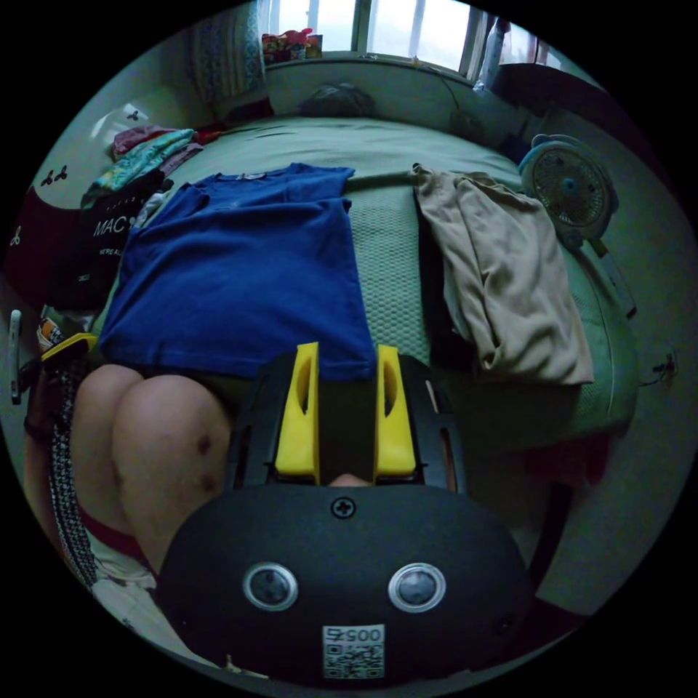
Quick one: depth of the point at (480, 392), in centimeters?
18.5 cm

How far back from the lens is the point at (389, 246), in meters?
0.240 m

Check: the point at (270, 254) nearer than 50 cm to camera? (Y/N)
Y

